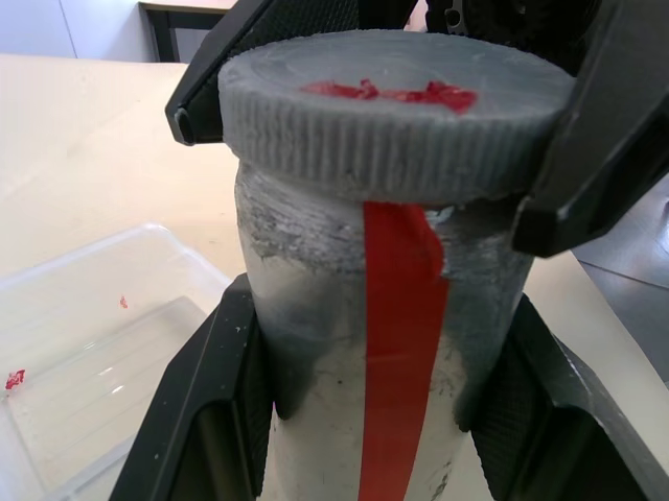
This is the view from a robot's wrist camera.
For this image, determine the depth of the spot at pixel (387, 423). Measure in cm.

6.5

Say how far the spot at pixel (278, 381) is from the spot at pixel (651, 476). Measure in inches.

2.2

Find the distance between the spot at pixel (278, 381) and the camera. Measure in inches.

2.8

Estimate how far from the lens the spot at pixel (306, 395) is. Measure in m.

0.067

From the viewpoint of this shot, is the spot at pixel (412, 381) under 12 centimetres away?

yep

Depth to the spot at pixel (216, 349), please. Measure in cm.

6.5

